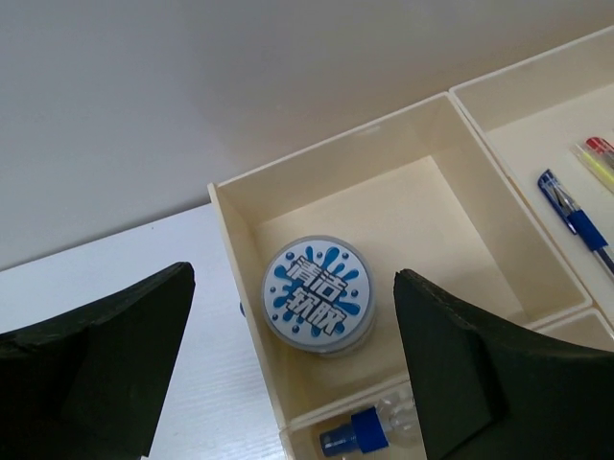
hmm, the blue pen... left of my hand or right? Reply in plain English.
For alignment with the blue pen, the direction of travel is right.
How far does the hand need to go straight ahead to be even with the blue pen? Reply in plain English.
The fingertips would come level with the blue pen after a forward move of 98 millimetres.
